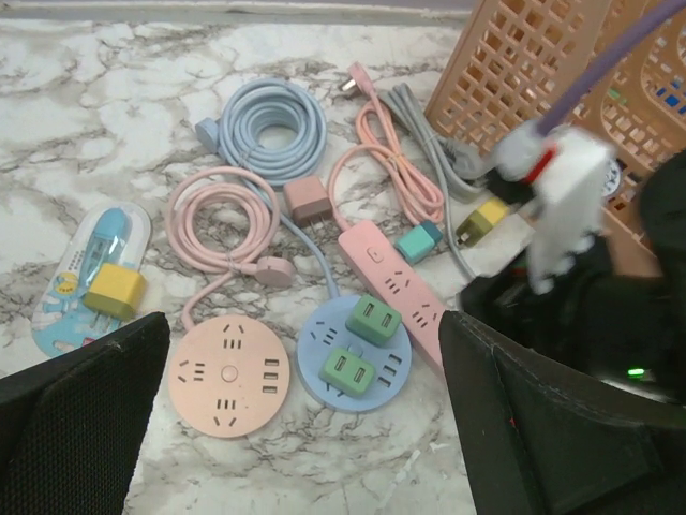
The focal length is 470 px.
If you swept your eyes up from the bottom edge of the picture, which of the green plug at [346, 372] or the pink power strip would you come to first?
Options: the pink power strip | the green plug
Answer:
the green plug
If the photo is cropped starting at the lower edge, would the pink power strip be removed before the green plug?
Options: yes | no
Answer:
no
